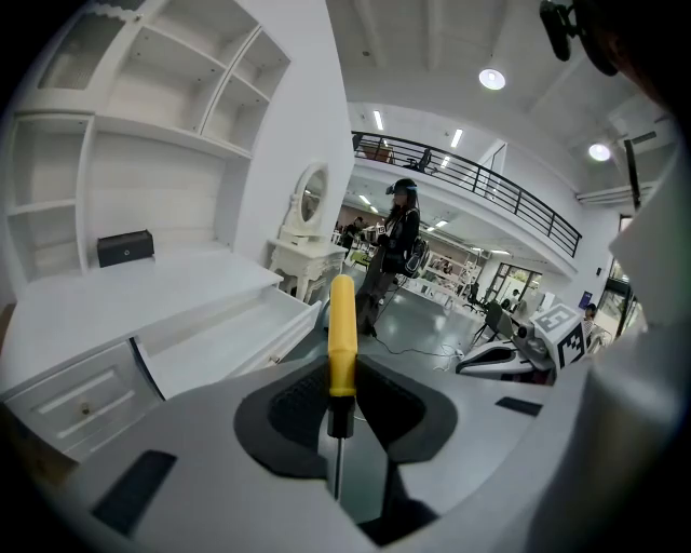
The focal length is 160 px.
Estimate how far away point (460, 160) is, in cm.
296.5
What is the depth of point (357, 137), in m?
3.62
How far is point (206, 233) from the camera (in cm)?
76.7
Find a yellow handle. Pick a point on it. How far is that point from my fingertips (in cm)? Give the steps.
Where the fingertips would meet: pixel (355, 351), depth ≈ 11.0 cm
Yellow handle: pixel (341, 318), depth ≈ 11.8 cm
Forward = object depth - fingertip depth = 11.8 - 11.0 = 0.8 cm
Right of the fingertips ≈ -1.0 cm
Down from the fingertips ≈ -2.2 cm
Total distance = √(forward² + right² + down²) = √(0.8² + (-1.0)² + (-2.2)²) = 2.5 cm
